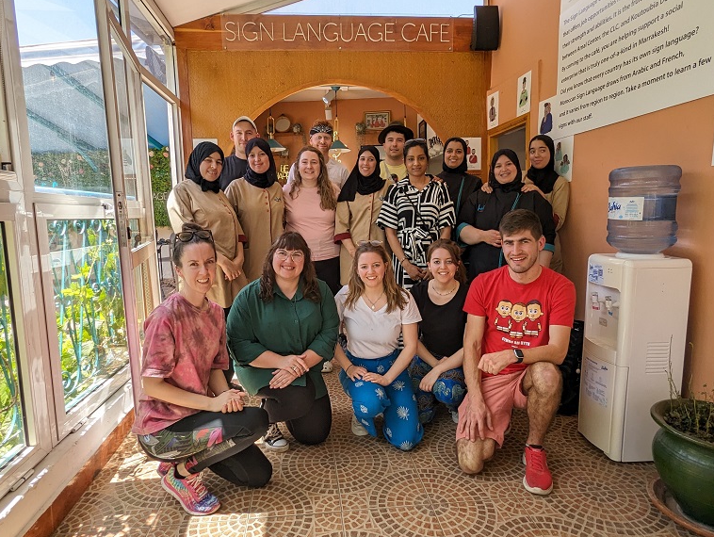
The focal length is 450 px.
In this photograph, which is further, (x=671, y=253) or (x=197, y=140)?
(x=197, y=140)

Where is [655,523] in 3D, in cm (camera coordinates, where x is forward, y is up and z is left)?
(170, -95, -111)

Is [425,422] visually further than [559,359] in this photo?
Yes

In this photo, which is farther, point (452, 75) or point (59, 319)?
point (452, 75)

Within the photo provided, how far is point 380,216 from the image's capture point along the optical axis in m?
2.81

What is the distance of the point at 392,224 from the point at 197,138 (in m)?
2.72

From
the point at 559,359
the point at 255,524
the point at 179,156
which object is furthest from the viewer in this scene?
the point at 179,156

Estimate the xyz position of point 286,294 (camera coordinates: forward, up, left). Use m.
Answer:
(2.14, -0.12, 0.34)

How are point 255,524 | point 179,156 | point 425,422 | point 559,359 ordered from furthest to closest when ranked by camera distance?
1. point 179,156
2. point 425,422
3. point 559,359
4. point 255,524

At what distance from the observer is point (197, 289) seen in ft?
5.89

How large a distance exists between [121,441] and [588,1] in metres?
3.77

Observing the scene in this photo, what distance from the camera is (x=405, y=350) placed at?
2.20 metres

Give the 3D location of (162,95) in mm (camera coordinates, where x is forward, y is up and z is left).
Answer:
(3939, 1533, 1725)

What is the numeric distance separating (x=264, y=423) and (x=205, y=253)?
723 mm

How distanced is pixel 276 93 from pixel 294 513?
3952 millimetres

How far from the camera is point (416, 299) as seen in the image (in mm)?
2429

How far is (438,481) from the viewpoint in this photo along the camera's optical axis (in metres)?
1.94

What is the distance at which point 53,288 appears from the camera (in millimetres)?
1856

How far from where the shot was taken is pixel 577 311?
10.00 ft

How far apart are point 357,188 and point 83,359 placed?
1.83 m

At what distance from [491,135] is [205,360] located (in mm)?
3856

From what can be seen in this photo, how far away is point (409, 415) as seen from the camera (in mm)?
2188

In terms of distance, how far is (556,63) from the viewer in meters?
3.32
